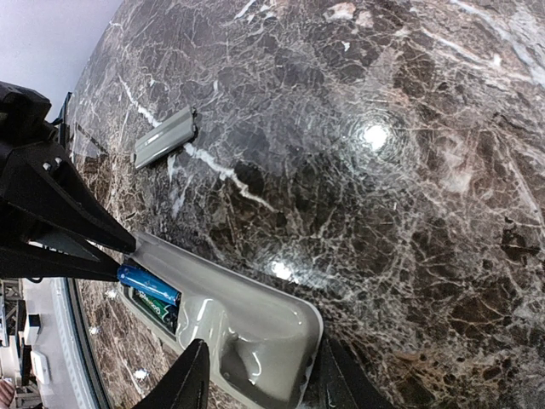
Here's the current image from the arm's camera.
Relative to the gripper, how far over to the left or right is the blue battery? Centering the tool tip on the blue battery calls for a sideways translation of 6.8 cm to the left.
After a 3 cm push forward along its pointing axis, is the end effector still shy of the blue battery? yes
